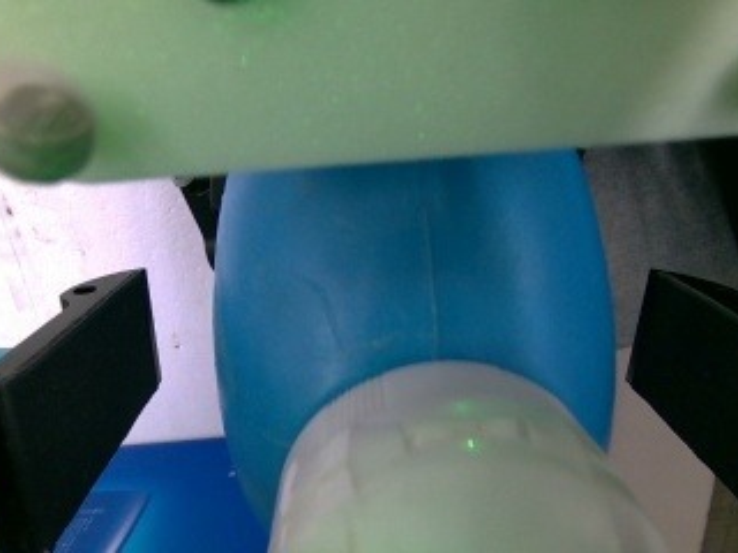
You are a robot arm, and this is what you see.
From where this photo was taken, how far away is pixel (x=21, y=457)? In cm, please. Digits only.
6.0
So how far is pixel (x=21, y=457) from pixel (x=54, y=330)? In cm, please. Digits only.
1.8
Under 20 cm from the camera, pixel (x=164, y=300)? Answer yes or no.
no
